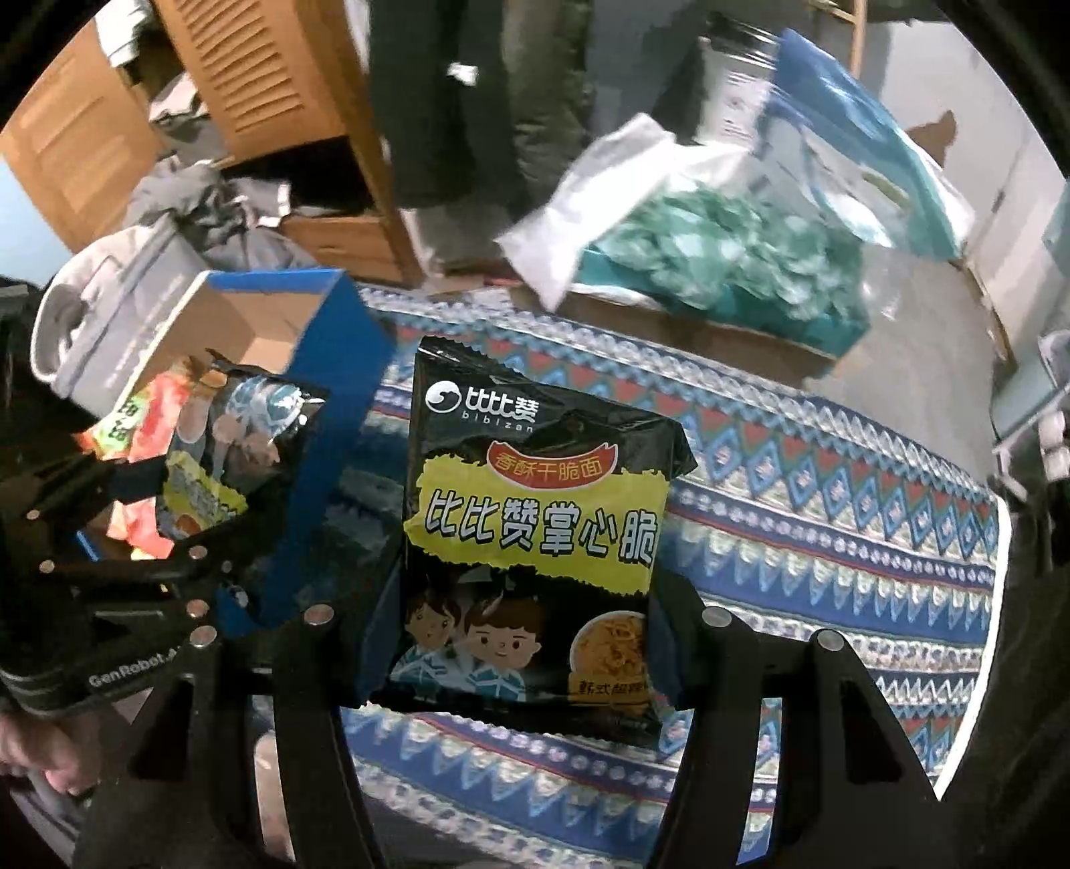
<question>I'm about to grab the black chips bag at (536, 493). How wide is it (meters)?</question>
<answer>About 0.060 meters</answer>
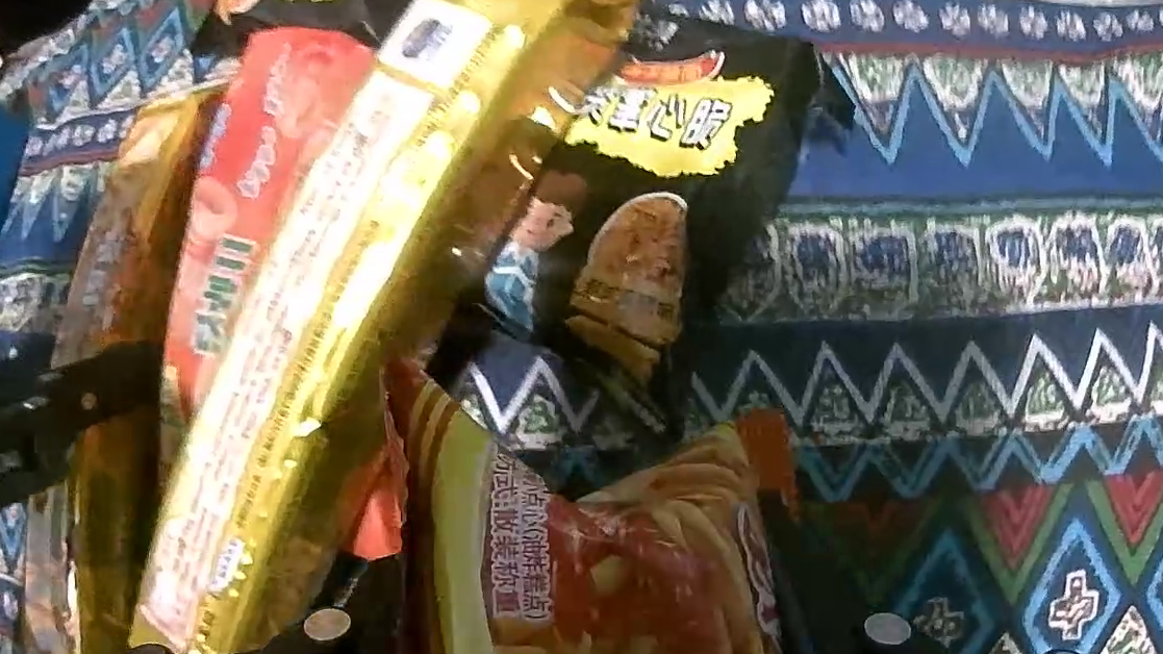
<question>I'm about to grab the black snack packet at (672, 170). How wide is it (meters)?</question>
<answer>About 0.046 meters</answer>
